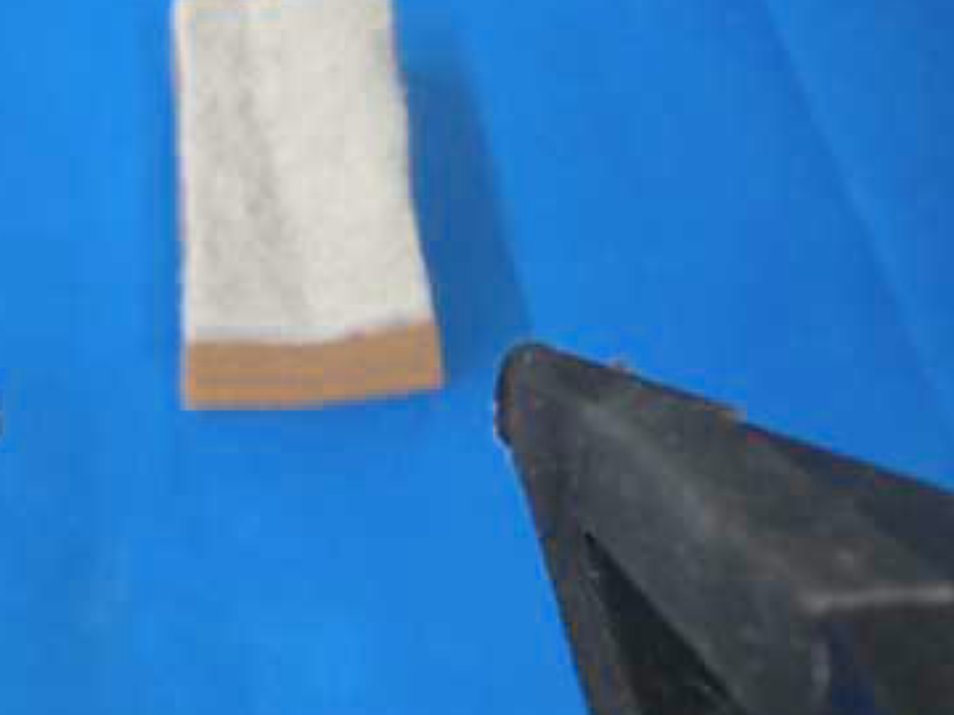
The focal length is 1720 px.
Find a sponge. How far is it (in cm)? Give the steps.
Position in the image: (308, 308)
Edge pixels: (180, 202), (410, 185)
Span in the image = √((410 − 180)² + (202 − 185)²) = 231 px
True span ≈ 5.2 cm
Depth = focal length × true span / span in the image = 1720 × 5.2 / 231 = 38.7 cm
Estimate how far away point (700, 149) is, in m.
0.426
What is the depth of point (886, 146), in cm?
42.4
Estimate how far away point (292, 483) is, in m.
0.378
